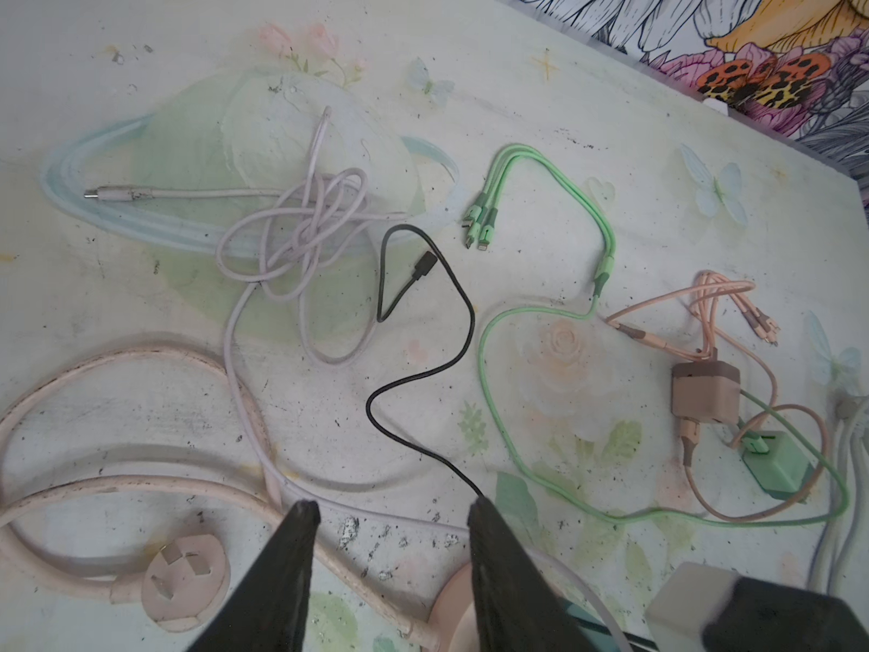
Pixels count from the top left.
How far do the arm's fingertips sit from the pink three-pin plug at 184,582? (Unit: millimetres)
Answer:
143mm.
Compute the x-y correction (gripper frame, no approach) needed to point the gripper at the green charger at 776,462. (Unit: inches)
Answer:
Right by 13.6in and down by 6.7in.
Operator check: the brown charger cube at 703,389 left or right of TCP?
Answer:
Right.
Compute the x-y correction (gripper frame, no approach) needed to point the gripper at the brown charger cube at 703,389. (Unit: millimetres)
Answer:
Right by 266mm and down by 105mm.
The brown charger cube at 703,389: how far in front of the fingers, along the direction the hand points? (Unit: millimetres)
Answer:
186mm.
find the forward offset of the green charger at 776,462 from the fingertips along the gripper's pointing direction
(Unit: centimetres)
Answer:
17.1cm.
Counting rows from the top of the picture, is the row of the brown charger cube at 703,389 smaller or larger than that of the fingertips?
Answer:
Smaller.
